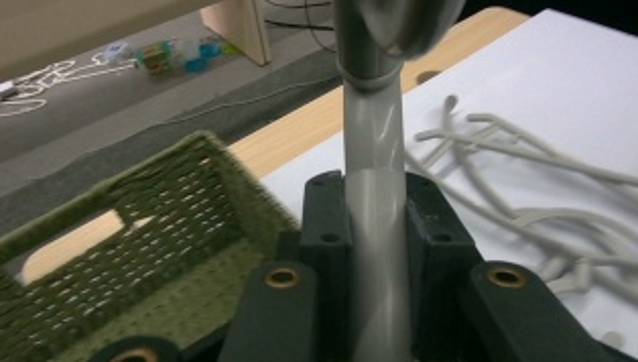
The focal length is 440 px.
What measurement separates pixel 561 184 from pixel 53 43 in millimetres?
1597

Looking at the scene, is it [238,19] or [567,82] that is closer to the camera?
[567,82]

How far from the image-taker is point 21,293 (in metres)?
0.333

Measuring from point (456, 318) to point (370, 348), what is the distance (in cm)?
1.7

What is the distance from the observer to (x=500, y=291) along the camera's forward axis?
0.068 metres

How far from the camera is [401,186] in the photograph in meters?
0.101

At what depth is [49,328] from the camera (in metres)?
0.368

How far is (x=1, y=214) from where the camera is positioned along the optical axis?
1.502 metres

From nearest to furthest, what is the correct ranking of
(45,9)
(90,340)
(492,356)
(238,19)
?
(492,356)
(90,340)
(45,9)
(238,19)

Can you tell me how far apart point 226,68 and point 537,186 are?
1782mm

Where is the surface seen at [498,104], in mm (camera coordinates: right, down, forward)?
(221, -94, 533)

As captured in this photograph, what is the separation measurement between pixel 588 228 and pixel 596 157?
10.5cm

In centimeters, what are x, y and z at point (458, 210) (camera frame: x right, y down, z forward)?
(13.7, 2.9, 43.1)

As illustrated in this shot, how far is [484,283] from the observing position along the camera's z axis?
0.229 feet

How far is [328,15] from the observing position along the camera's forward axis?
7.208 feet

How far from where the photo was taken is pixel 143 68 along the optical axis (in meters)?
2.086

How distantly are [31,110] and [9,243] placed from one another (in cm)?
195.4

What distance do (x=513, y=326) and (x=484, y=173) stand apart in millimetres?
428

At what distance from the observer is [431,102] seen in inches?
21.72

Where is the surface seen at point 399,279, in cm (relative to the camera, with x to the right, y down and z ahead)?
(1.6, 2.0, 8.8)

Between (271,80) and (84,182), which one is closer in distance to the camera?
(84,182)

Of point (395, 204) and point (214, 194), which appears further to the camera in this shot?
point (214, 194)

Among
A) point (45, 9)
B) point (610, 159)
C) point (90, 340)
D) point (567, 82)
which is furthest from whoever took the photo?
point (45, 9)
